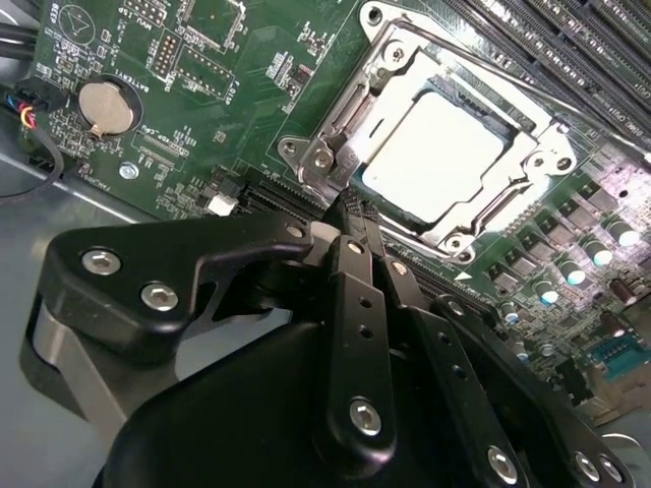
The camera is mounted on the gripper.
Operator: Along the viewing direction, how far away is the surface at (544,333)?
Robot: I'd say 21.4 cm.
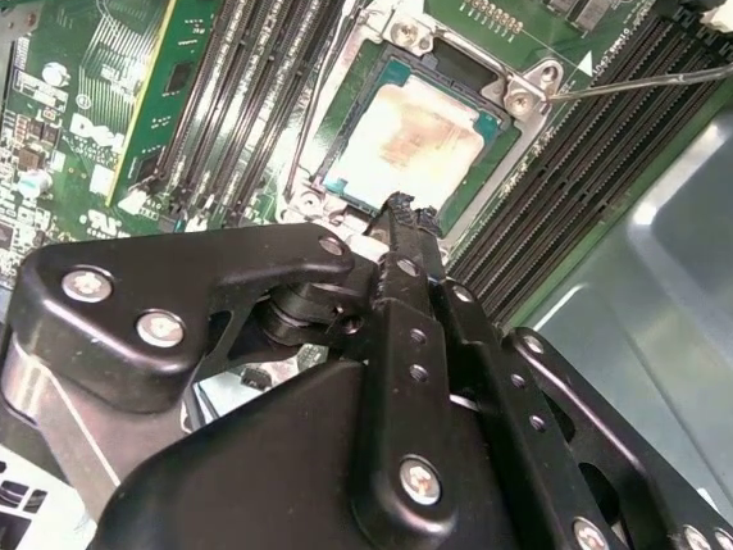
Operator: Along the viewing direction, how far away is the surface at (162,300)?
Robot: I'd say 7.4 cm.
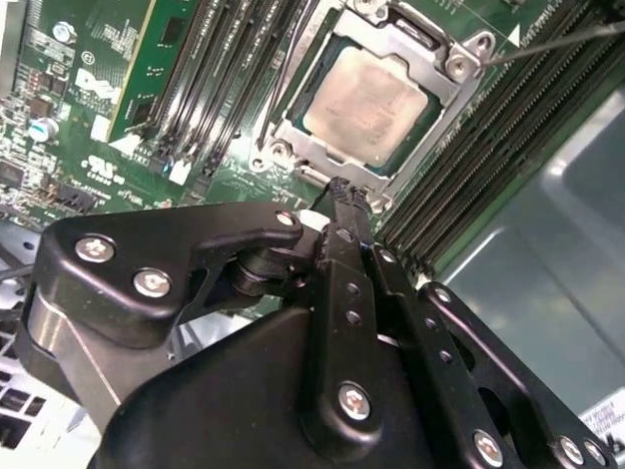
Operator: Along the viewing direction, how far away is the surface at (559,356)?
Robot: I'd say 14.4 cm.
